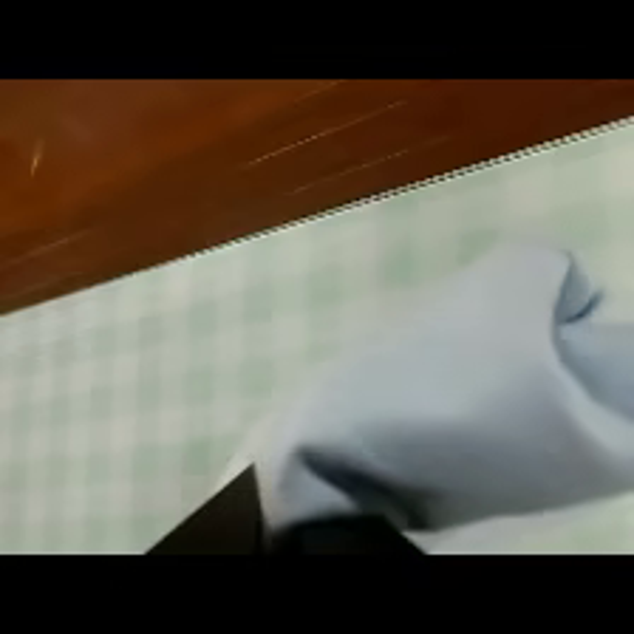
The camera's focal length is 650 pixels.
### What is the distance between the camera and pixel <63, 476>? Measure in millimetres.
Around 817 mm.

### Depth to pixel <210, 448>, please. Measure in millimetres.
Around 699 mm.

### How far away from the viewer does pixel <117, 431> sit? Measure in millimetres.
Around 780 mm.

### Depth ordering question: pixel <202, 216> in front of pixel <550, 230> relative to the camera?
No.

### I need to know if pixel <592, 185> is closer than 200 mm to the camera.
No.

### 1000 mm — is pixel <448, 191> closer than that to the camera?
Yes.

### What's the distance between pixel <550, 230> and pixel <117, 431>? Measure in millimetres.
Around 521 mm.

